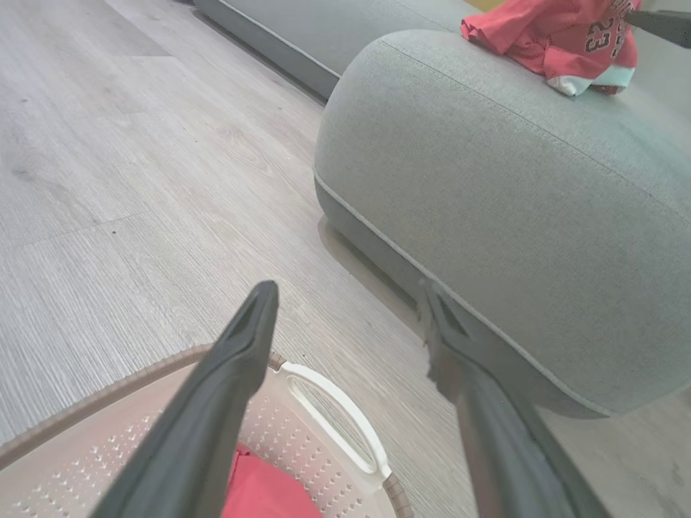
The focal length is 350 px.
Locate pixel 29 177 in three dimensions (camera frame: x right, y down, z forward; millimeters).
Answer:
(-502, -129, 551)

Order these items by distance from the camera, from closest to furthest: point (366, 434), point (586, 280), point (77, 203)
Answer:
point (366, 434)
point (586, 280)
point (77, 203)

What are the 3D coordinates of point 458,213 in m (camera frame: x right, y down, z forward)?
(0.139, -0.057, 0.431)

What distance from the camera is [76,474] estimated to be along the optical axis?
0.255 metres

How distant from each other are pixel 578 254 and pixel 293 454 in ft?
1.144

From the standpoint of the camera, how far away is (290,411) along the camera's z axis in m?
0.306

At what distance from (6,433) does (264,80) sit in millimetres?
1088

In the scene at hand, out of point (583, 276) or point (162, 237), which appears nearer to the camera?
point (583, 276)

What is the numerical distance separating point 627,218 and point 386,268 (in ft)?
1.061

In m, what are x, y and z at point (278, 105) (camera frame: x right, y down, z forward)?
(-0.196, -0.451, 1.019)

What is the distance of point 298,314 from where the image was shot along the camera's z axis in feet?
1.732

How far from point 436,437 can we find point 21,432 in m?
0.449

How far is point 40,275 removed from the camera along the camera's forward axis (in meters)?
0.448

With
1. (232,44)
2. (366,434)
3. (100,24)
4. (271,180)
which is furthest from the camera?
(232,44)

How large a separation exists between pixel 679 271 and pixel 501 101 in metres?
0.250

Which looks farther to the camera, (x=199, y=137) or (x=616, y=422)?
(x=199, y=137)

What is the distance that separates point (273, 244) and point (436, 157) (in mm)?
317

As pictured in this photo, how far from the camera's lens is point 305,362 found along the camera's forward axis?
18.68 inches

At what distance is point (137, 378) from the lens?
25.7cm

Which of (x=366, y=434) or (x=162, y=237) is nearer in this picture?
(x=366, y=434)

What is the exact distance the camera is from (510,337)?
44.3 centimetres

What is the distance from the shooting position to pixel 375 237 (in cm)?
53.8

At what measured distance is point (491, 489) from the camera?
59 mm
